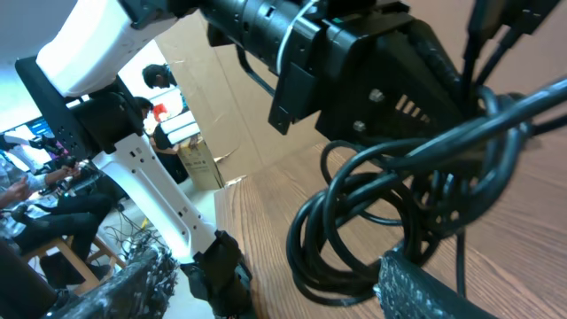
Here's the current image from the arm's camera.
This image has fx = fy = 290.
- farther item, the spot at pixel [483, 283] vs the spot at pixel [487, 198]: The spot at pixel [483, 283].
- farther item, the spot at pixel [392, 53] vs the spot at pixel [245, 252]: The spot at pixel [245, 252].
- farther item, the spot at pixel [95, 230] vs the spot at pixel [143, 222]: The spot at pixel [143, 222].
